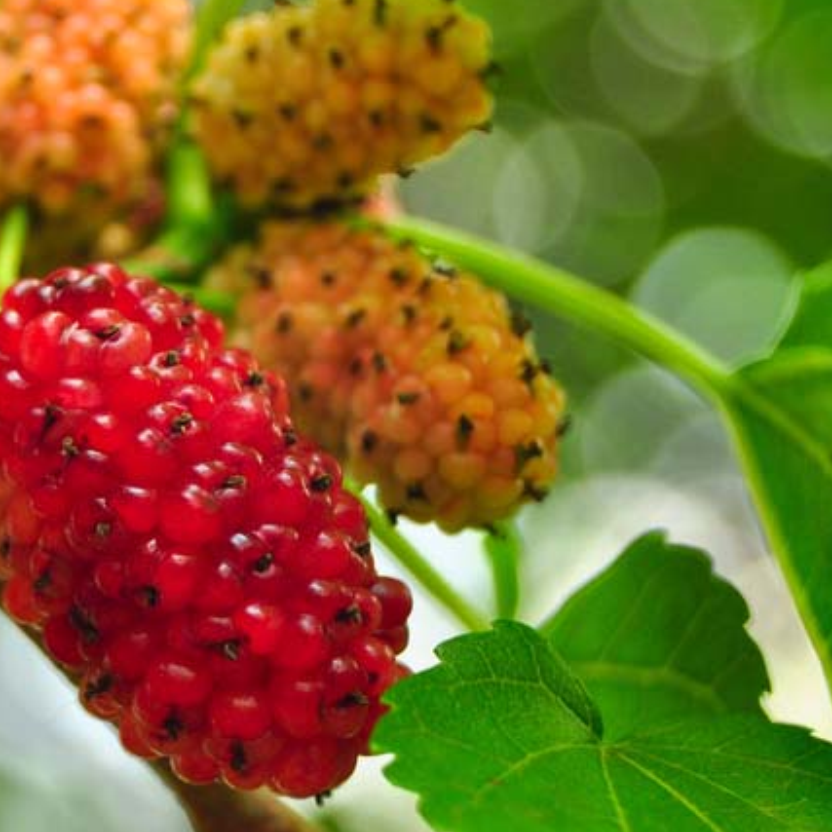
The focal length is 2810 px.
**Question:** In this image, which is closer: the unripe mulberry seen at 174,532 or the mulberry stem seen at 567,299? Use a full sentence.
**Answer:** Between the unripe mulberry seen at 174,532 and the mulberry stem seen at 567,299, the one closer to the camera is the unripe mulberry.

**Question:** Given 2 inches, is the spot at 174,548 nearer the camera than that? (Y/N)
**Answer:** N

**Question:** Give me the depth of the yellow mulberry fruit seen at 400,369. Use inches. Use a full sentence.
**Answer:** From the look of it, the yellow mulberry fruit seen at 400,369 is 5.0 inches from the camera.

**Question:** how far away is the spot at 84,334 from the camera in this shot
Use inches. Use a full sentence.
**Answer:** Seen from the camera, the spot at 84,334 lies at a depth of 4.5 inches.

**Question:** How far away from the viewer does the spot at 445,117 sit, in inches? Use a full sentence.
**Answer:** Measured from the camera, the spot at 445,117 is 5.3 inches away.

